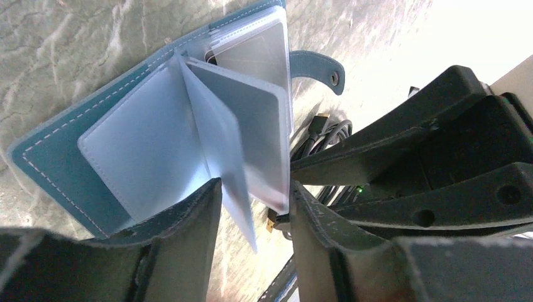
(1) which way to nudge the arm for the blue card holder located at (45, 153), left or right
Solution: Left.
